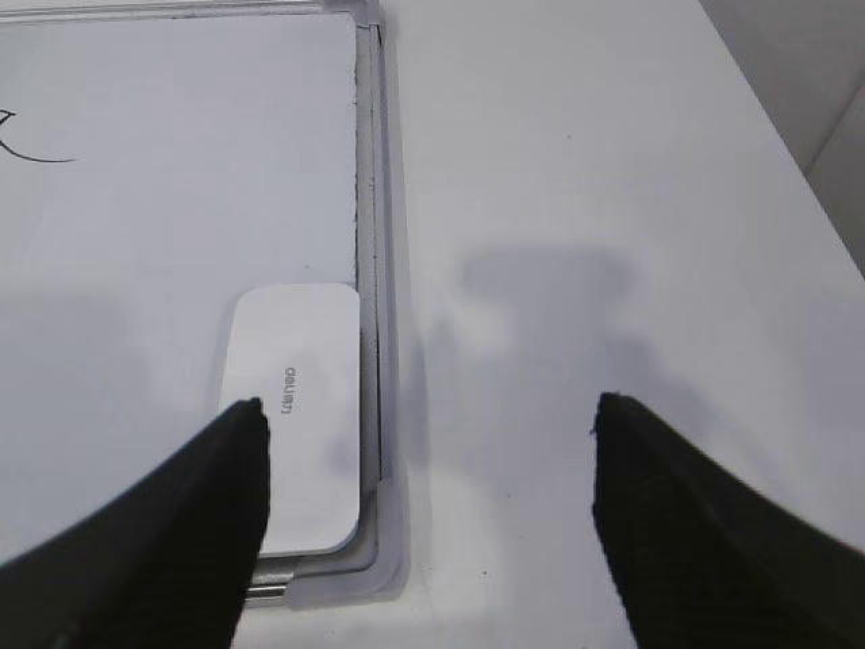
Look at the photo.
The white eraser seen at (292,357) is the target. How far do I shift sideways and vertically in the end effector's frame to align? Go 0.059 metres left and 0.075 metres down.
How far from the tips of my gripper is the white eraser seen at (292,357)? The gap is 0.189 metres.
